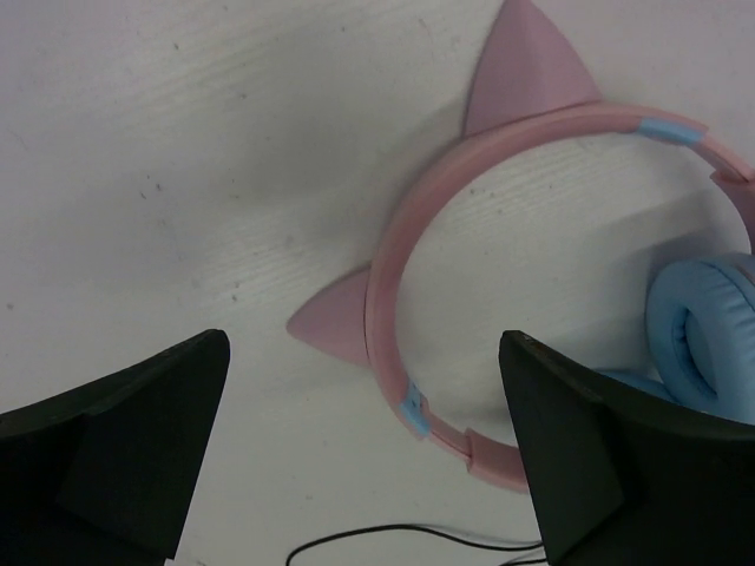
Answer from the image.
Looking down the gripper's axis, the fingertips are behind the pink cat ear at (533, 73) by ten centimetres.
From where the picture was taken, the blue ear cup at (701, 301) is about eighteen centimetres away.
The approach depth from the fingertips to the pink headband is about nine centimetres.
